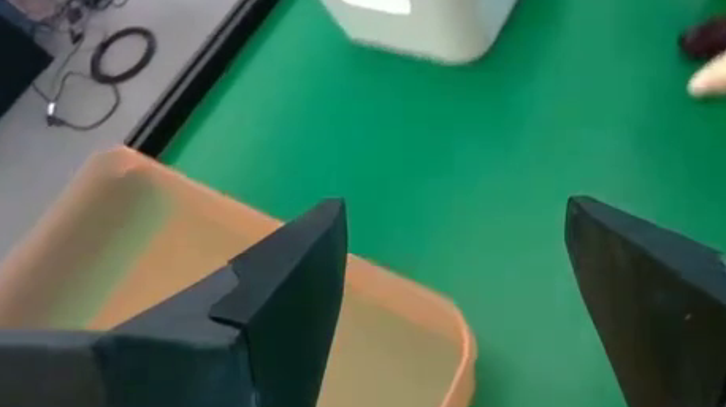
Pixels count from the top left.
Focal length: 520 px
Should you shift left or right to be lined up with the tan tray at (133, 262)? left
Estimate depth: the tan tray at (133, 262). around 0.33 meters
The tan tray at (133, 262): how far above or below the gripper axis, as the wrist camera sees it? down by 0.13 meters
